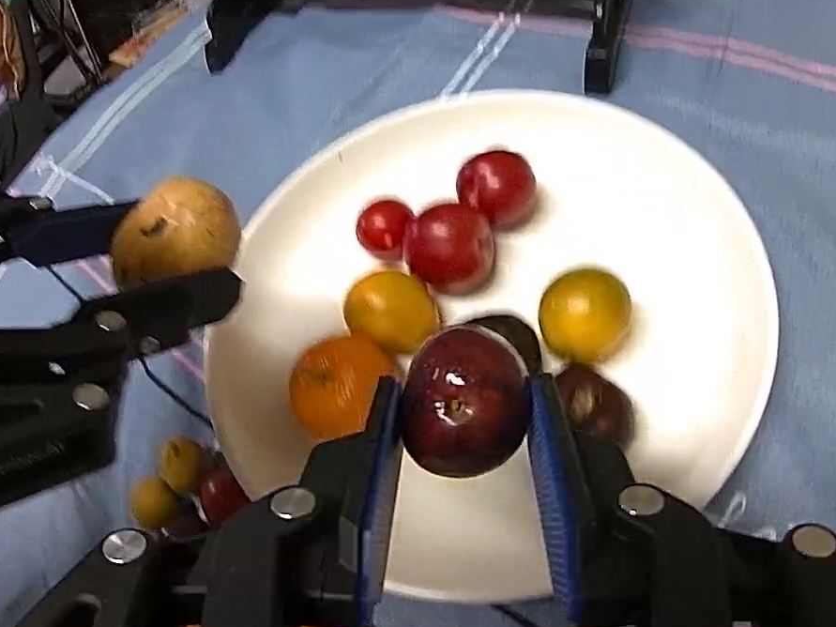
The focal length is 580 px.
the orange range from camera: 213 millimeters.
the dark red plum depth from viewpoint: 106 millimeters.
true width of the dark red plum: 25 millimeters.
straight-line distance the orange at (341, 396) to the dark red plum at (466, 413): 120 millimeters.
